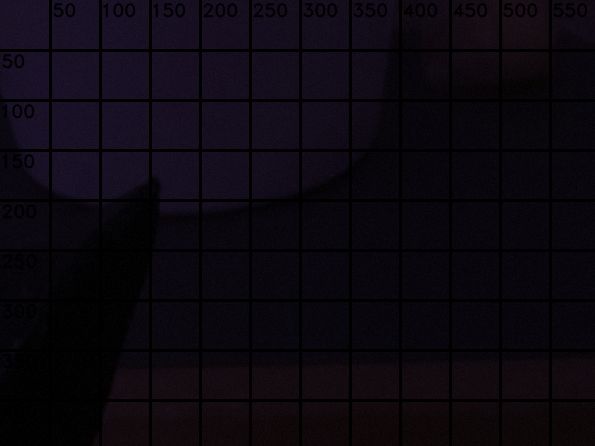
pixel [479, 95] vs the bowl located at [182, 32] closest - the bowl located at [182, 32]
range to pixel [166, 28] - 25.7 cm
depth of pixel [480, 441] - 20.4 cm
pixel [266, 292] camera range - 25.1 cm
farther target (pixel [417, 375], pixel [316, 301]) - pixel [316, 301]
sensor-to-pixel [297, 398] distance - 20.6 cm
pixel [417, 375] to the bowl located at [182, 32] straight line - 13.5 cm
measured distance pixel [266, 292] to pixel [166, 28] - 8.6 cm
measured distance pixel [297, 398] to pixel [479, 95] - 27.0 cm
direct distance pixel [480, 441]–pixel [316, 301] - 7.3 cm
